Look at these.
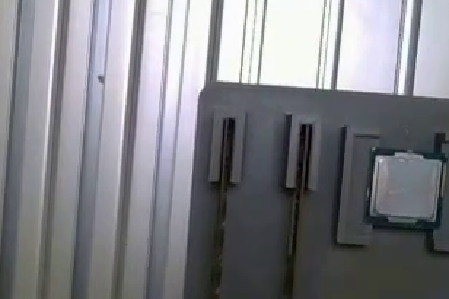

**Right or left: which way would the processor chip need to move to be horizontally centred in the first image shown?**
left

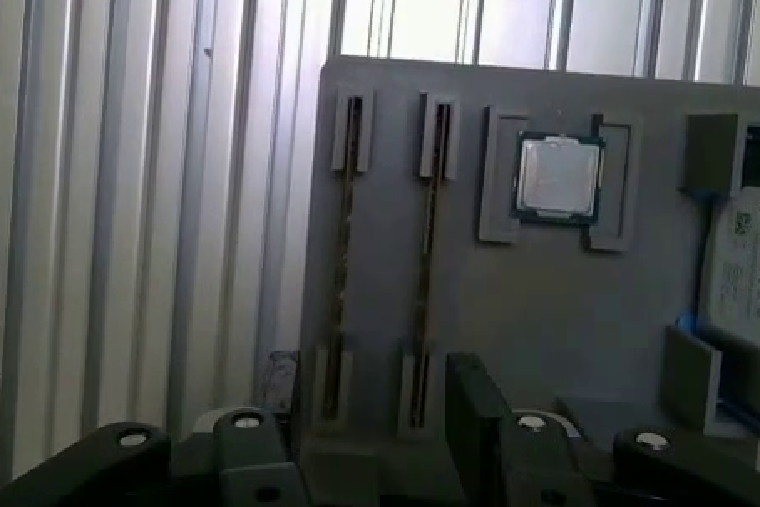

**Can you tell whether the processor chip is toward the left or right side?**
right

